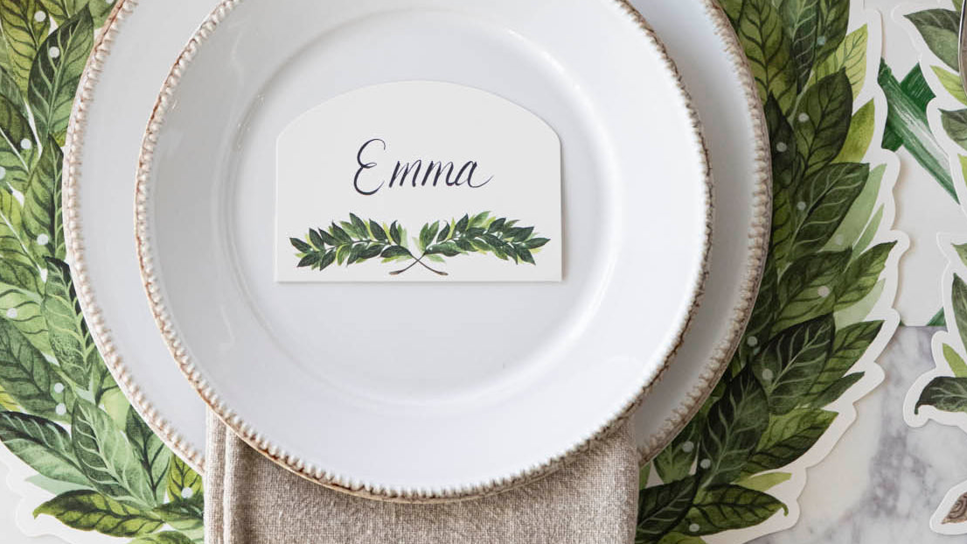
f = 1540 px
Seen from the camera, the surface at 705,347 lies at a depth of 59 centimeters.
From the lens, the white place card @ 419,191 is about 60 centimeters away.
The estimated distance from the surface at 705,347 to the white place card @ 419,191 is 13 centimeters.
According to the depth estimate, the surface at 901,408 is 62 centimeters from the camera.
